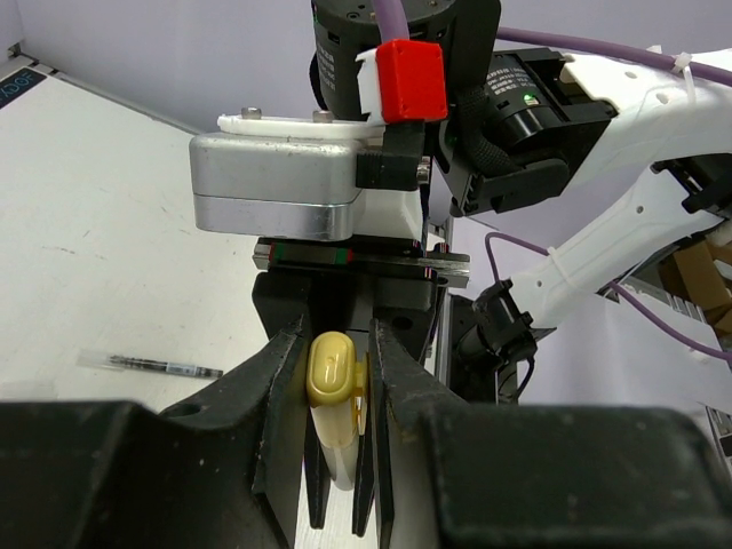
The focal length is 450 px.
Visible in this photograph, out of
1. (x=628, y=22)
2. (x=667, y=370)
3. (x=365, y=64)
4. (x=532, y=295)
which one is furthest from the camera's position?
(x=667, y=370)

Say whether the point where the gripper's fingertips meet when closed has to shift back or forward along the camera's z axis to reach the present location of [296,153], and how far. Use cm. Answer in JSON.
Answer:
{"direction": "back", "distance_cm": 4.4}

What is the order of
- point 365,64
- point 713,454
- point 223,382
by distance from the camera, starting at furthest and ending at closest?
point 365,64 > point 223,382 > point 713,454

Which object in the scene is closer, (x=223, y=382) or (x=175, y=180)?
(x=223, y=382)

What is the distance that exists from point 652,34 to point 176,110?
685 mm

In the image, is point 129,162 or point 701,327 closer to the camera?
point 129,162

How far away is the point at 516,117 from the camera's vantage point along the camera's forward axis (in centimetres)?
22.2

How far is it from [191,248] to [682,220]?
0.525 m

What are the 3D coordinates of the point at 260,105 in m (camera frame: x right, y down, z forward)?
(-0.152, -0.271, 0.701)

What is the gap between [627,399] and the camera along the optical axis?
693 millimetres

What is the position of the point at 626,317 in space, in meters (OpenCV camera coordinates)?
(0.493, 0.071, 0.817)

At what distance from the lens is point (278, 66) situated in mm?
653

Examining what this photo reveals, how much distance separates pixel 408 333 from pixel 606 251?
1.151 feet

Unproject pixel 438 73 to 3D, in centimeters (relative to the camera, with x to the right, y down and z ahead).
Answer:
(2.0, -5.2, 11.2)

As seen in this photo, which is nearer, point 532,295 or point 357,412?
point 357,412

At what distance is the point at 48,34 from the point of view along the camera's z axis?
2.225 ft

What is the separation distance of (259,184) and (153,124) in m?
0.675

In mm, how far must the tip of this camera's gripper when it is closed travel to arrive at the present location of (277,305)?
25

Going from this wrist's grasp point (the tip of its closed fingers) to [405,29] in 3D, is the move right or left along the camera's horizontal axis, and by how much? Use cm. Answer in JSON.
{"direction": "right", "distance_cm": 1.7}

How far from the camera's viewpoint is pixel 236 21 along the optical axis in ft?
2.020

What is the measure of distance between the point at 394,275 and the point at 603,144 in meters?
0.162

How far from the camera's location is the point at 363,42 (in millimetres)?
157

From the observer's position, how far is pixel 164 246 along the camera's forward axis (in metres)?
0.561

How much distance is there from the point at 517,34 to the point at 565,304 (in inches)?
11.83

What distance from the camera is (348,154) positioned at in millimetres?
106

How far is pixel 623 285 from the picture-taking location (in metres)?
0.867

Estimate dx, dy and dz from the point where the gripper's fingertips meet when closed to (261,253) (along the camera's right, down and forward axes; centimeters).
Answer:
(-3.1, -2.6, 1.9)
